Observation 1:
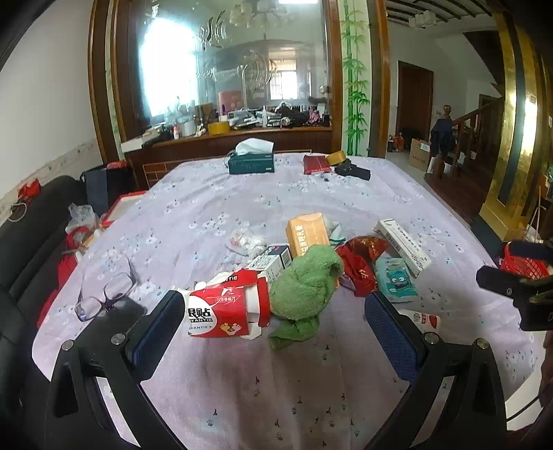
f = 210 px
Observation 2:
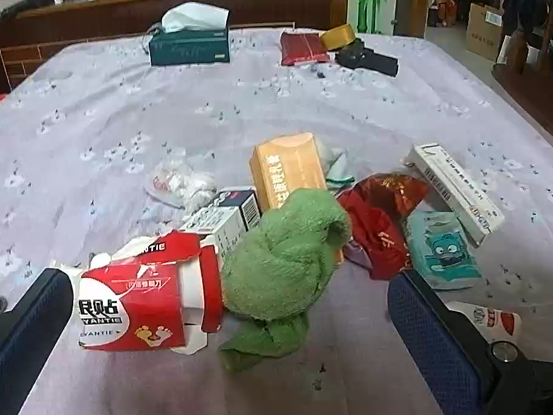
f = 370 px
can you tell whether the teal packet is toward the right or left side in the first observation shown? right
